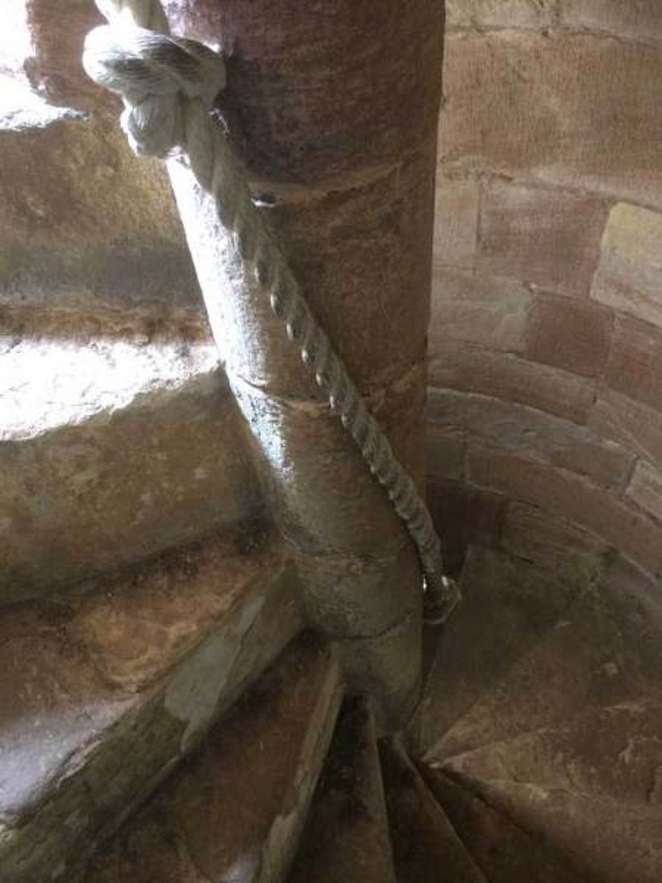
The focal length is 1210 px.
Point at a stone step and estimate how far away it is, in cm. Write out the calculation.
Position in the image: (487, 635)
Edges: (422, 751), (531, 565)
Size in the image = √((531 - 422)² + (751 - 565)²) = 216 px
Actual size ≈ 55.0 cm
Depth = focal length × actual size / size in the image = 1210 × 55.0 / 216 = 308.1 cm
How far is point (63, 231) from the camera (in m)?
2.047
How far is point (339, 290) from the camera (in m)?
1.869
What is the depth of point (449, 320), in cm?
266.9
